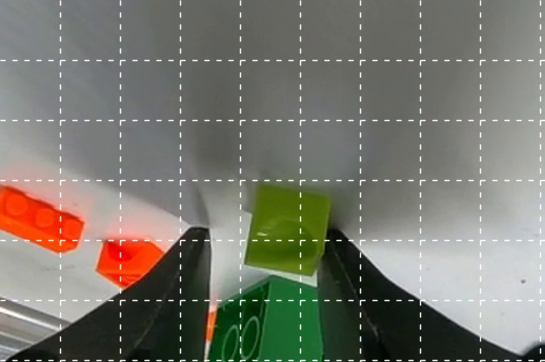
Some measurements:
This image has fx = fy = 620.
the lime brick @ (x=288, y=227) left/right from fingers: right: 0.2 inches
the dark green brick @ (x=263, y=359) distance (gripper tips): 1.6 inches
